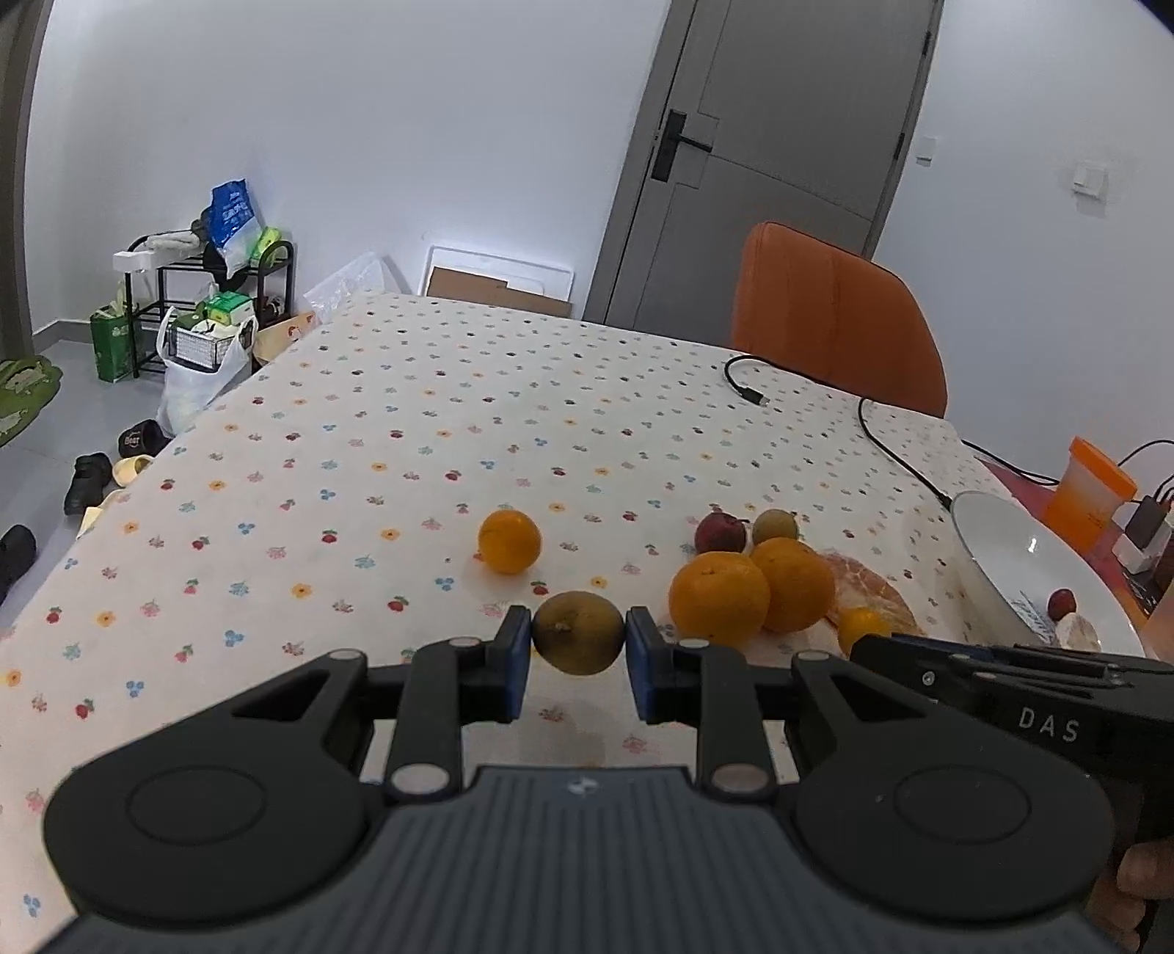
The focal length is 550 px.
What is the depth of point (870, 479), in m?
0.393
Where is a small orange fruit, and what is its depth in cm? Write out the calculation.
Position in the image: (507, 538)
Endpoints: (507, 510), (511, 575)
Apparent size = sqrt((511 - 507)^2 + (575 - 510)^2) = 65 px
True size: about 2.5 cm
Depth = focal length * true size / apparent size = 550 * 2.5 / 65 = 21.2 cm
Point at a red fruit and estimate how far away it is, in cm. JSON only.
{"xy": [719, 531], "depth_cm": 25.2}
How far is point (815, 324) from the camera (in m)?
0.682
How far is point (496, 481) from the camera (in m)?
0.271
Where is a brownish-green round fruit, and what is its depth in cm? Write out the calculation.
Position in the image: (577, 630)
Endpoints: (578, 591), (578, 675)
Apparent size = 675 - 591 = 84 px
True size: about 2.3 cm
Depth = focal length * true size / apparent size = 550 * 2.3 / 84 = 15.1 cm
